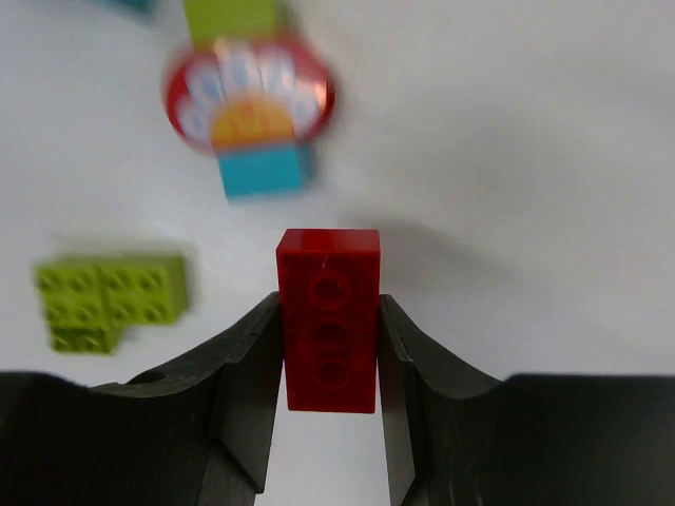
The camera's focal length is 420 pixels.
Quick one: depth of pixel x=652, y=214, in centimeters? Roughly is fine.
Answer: about 19 cm
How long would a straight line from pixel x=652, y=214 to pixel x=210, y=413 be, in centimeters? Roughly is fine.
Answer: about 21 cm
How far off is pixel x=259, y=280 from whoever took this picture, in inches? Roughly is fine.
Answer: about 8 in
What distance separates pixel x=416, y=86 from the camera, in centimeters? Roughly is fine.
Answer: about 18 cm
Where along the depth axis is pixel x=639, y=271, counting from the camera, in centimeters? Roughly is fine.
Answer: about 20 cm
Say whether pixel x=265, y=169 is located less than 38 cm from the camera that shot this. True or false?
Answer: true
